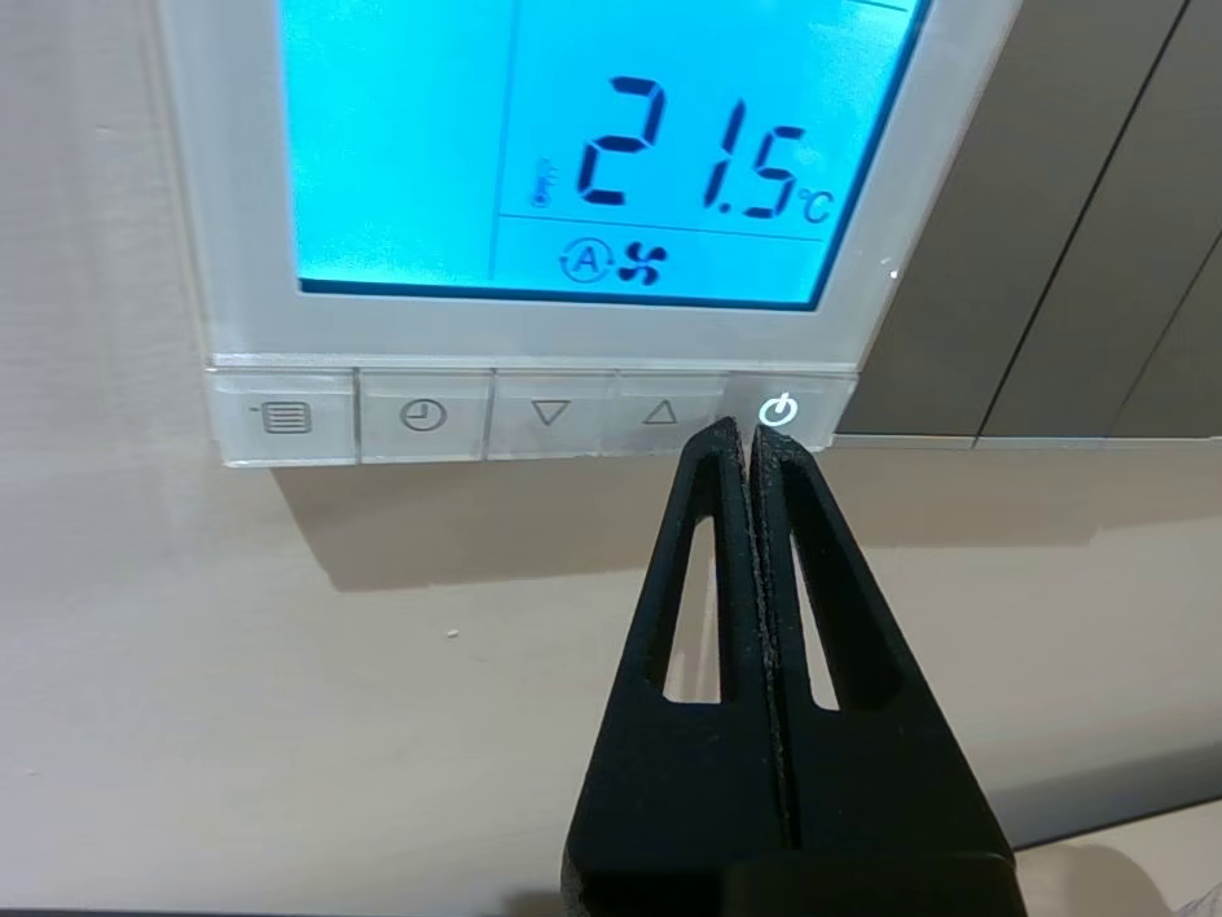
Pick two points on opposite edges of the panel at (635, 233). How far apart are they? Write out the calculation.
True span ≈ 8.9 cm
Edges: (192, 233), (919, 233)
Apparent span = 919 − 192 = 727 px
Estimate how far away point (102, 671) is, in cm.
14.9
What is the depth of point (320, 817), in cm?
19.9
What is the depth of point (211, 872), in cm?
19.9
